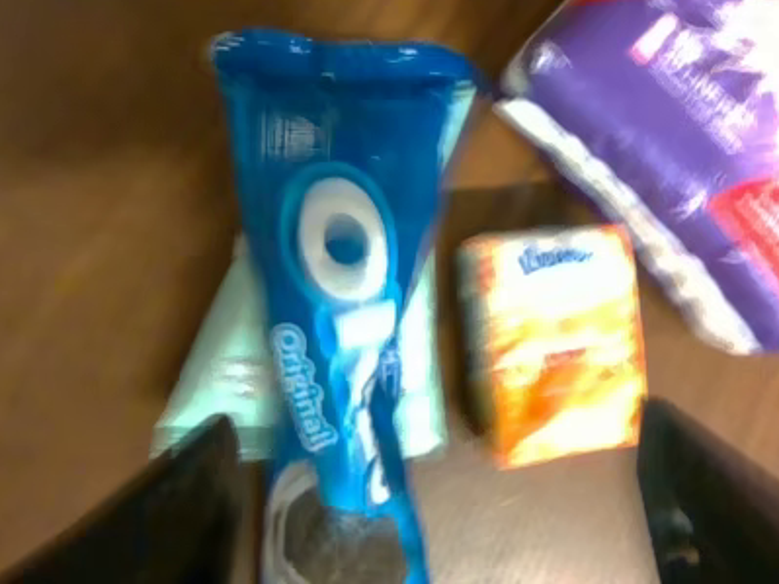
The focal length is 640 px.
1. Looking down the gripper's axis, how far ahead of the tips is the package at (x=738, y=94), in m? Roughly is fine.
approx. 0.12 meters
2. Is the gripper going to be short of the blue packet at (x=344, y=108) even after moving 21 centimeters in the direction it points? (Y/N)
N
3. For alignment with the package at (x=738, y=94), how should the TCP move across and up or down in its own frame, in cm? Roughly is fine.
right by 10 centimeters, then up by 3 centimeters
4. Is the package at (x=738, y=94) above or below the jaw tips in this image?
above
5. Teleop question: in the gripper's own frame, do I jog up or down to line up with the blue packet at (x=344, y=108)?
up
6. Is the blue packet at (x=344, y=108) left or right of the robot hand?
left
